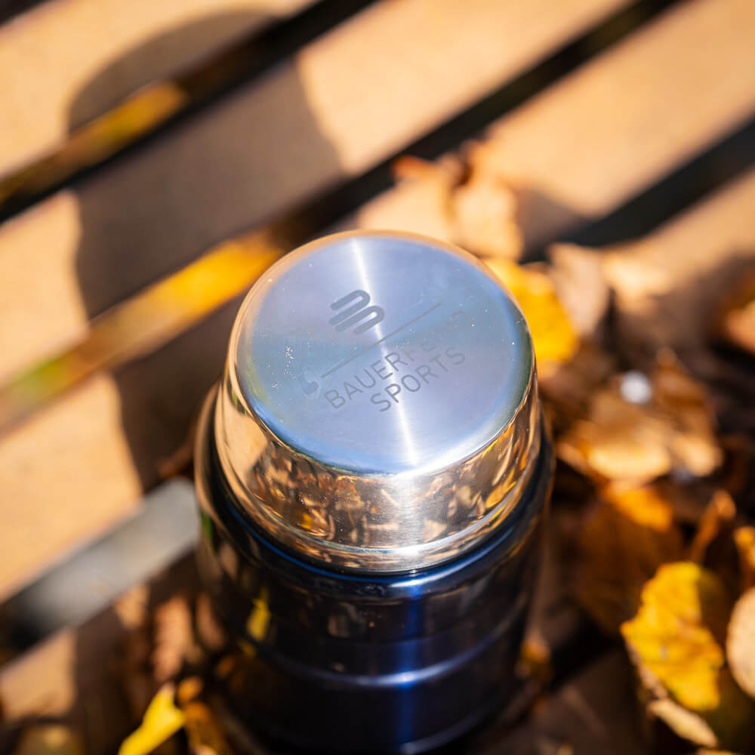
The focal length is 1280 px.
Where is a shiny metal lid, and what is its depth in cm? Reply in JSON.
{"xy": [377, 402], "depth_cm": 34.0}
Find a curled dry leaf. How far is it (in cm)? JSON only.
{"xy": [645, 431], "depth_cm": 46.4}
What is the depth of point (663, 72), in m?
0.556
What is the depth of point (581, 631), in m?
0.481
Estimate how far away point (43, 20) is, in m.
0.498
